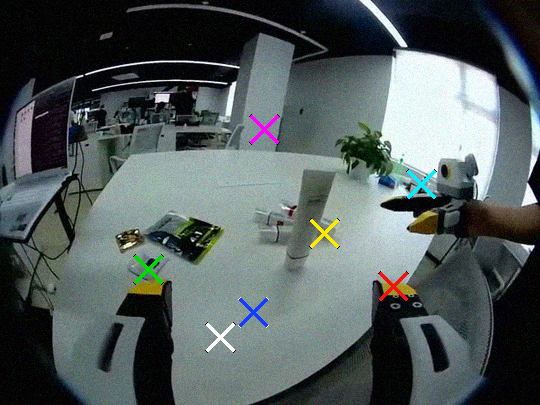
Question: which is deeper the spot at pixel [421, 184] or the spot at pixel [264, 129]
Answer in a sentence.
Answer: Of the spot at pixel [421, 184] and the spot at pixel [264, 129], the one with the larger depth is the spot at pixel [264, 129].

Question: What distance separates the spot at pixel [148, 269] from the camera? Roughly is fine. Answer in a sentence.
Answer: In camera coordinates, the spot at pixel [148, 269] has a depth of 24 cm.

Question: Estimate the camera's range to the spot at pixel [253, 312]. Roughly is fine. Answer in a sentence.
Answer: In this image, the depth of the spot at pixel [253, 312] is roughly 23 cm.

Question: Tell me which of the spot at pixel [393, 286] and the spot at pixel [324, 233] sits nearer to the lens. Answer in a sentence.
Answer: Depth-wise, of the spot at pixel [393, 286] and the spot at pixel [324, 233], the nearer is the spot at pixel [393, 286].

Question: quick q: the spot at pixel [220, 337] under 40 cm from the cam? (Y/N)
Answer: Y.

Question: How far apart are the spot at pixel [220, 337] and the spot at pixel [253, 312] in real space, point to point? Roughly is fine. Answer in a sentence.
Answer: Going straight from the spot at pixel [220, 337] to the spot at pixel [253, 312] covers 6 cm.

